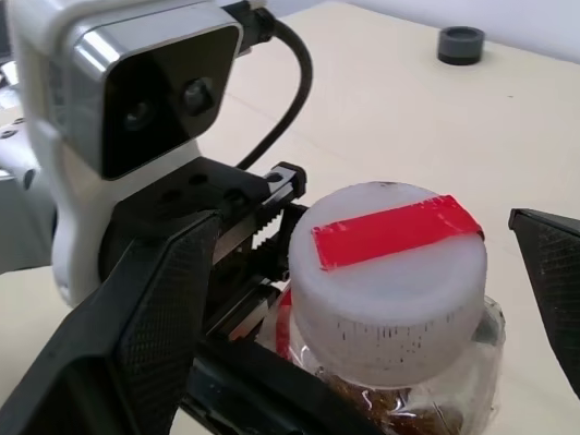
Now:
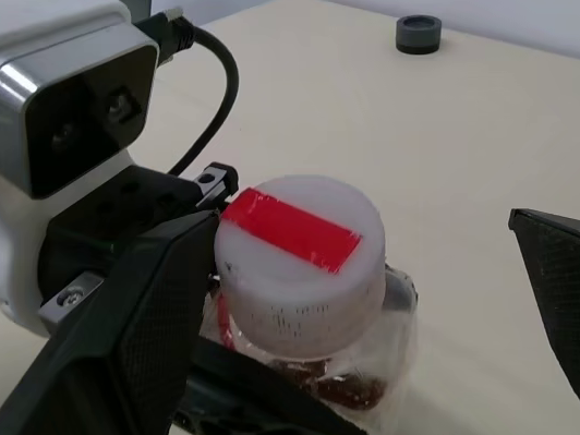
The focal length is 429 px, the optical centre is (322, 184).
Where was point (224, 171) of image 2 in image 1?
[292, 172]
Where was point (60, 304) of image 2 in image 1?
hidden
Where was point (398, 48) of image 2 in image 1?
[440, 59]
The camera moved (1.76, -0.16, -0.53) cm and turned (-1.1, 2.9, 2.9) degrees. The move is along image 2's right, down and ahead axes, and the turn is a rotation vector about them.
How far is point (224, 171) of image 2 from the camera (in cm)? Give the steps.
Same point in image 1: (292, 172)
Lens distortion: small
Without the rotation = (292, 172) rotated by (1.1, -2.9, -2.9) degrees = (269, 166)
Shift in x = 269 - 224 = 45 px
Pixels from centre = 269 - 322 = -53 px
Depth = (focal length * move right - pixels from centre * move ahead) / shift = (429 * 1.76 - (-53) * (-0.53)) / 45 = (755.04 - 28.09) / 45 = 726.95 / 45 = 16.2 cm
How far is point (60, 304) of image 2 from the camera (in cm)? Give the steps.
Same point in image 1: hidden, so can't triangulate
Depth by eye ~ 11.5 cm
